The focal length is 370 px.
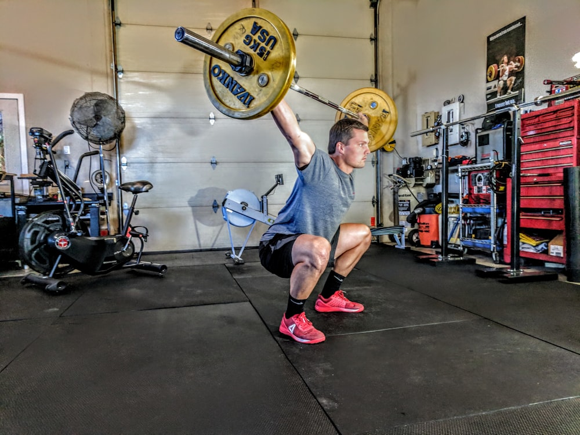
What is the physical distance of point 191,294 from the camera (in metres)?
2.60

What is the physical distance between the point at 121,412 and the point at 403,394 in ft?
2.87

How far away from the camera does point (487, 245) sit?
380cm

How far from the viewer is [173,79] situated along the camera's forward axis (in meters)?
4.98

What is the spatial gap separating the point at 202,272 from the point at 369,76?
3952 millimetres

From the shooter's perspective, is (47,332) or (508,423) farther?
(47,332)

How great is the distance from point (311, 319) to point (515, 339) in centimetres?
95

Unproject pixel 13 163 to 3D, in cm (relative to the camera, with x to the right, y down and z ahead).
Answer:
(-344, -68, 457)

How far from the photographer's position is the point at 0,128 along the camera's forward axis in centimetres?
453

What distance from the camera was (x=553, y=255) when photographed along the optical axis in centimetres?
311

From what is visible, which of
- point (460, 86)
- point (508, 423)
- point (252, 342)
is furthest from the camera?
point (460, 86)

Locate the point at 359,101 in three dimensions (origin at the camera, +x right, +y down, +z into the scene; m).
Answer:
(0.57, -0.95, 3.00)

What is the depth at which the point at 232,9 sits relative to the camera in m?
5.07

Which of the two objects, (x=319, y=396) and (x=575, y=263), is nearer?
(x=319, y=396)

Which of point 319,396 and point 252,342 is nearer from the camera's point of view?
point 319,396

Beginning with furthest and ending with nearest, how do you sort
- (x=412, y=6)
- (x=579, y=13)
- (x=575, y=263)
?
(x=412, y=6) → (x=579, y=13) → (x=575, y=263)

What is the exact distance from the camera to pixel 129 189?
323 centimetres

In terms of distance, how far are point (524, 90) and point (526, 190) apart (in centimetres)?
113

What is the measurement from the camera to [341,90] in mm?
5453

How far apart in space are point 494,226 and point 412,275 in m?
1.22

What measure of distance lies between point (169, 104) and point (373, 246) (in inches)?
134

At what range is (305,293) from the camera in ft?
5.54

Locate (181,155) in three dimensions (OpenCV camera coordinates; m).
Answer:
(-1.49, -0.85, 5.02)
